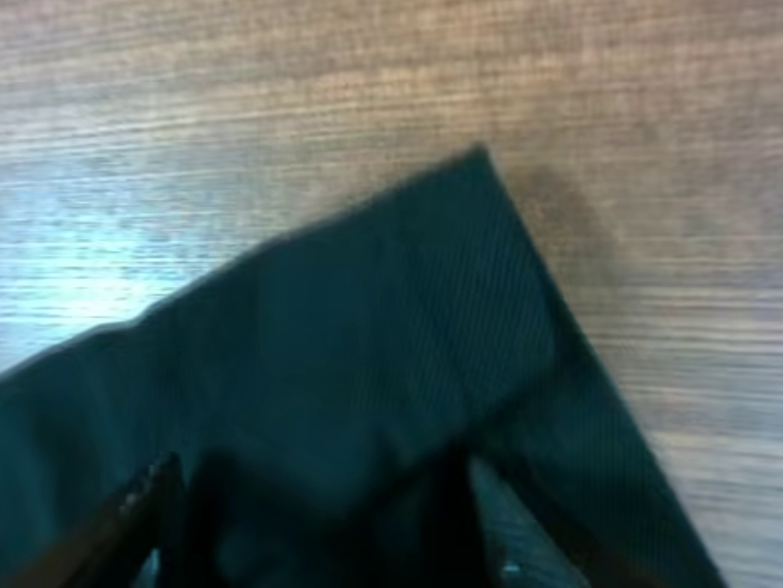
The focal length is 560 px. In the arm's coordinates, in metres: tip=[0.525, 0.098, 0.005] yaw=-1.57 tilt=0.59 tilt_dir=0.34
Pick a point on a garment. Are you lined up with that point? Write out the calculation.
Garment: at (373, 347)
Going straight down, the gripper lands at: (354, 465)
Offset right in the picture ≈ 0.004 m
Offset up in the picture ≈ 0.023 m
Picture right, in the arm's axes = (cos(yaw), sin(yaw)) = (cos(-1.57), sin(-1.57)) = (0.001, -1.000)
Picture up, in the arm's axes = (-sin(yaw), cos(yaw)) = (1.000, 0.001)
Move = offset right · picture right + offset up · picture up = 0.004 · (0.001, -1.000) + 0.023 · (1.000, 0.001) = (0.023, -0.004) m
Target = tip + move = (0.525, 0.098) + (0.023, -0.004) = (0.548, 0.094) m
Distance to move = √(0.023² + (-0.004)²) = 0.023 m
Lined up (within 0.02 m)? 0.023 ≥ 0.02, so no
